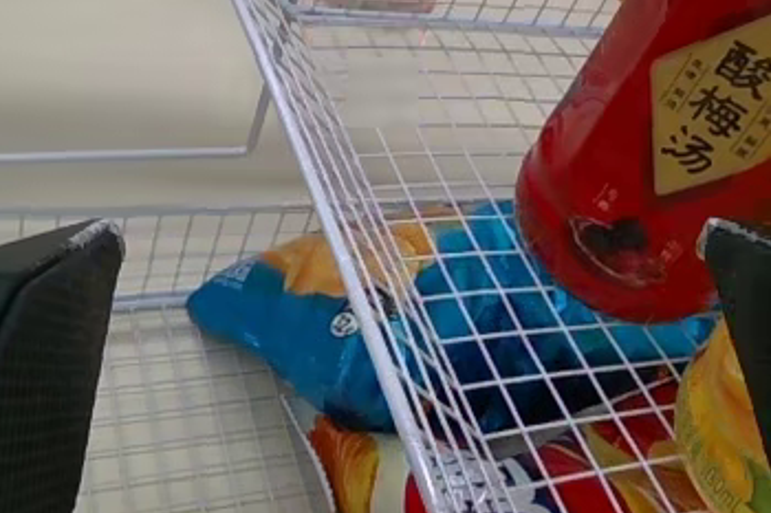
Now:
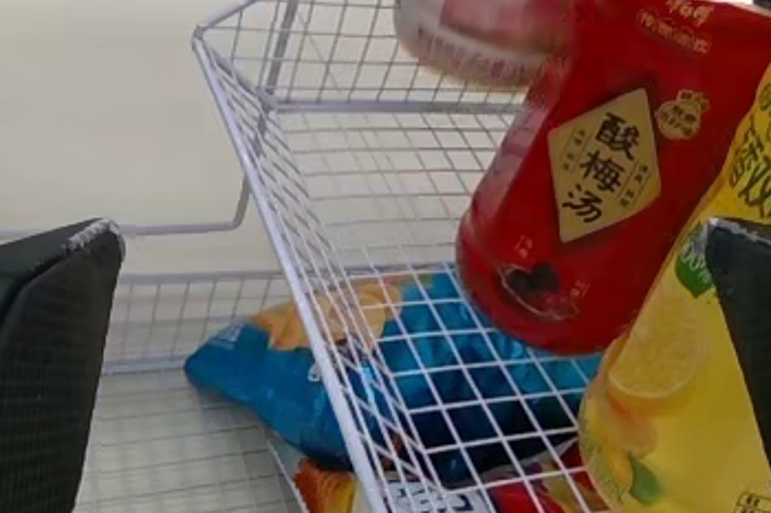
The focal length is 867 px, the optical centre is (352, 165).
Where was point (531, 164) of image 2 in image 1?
[625, 99]
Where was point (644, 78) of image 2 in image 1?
out of view
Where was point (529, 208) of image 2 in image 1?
[617, 152]
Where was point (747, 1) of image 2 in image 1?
out of view
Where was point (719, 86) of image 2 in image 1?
out of view
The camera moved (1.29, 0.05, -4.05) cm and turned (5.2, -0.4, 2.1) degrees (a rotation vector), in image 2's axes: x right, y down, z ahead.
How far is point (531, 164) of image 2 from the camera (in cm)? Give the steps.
Match in image 1: (625, 99)
Lens distortion: small
Without the rotation = (625, 99) rotated by (-5.2, 0.4, -2.1) degrees = (630, 168)
Parallax in x = 630 - 531 = 99 px
Pixels from centre = 630 - 352 = 278 px
Depth = (focal length * move right - pixels from centre * move ahead) / parallax = (867 * 1.29 - 278 * (-4.05)) / 99 = (1118.43 - (-1125.9)) / 99 = 2244.33 / 99 = 22.7 cm
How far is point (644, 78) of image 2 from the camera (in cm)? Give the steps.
Match in image 1: out of view, so can't triangulate
Depth by eye: about 19.8 cm
